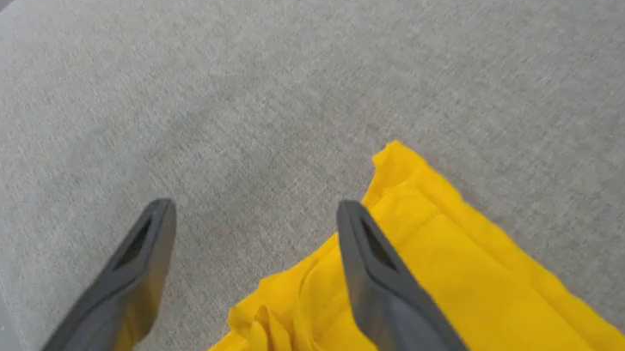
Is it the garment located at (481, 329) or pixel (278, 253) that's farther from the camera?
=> Looks like pixel (278, 253).
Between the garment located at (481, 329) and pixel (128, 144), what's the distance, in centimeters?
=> About 20.2 centimeters apart.
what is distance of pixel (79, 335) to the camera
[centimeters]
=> Somewhere near 6.5 centimeters.
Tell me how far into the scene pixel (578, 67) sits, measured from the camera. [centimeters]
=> Pixel (578, 67) sits about 21.7 centimeters away.
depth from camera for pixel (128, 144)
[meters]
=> It's about 0.242 meters away.
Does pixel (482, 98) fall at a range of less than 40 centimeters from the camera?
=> Yes.
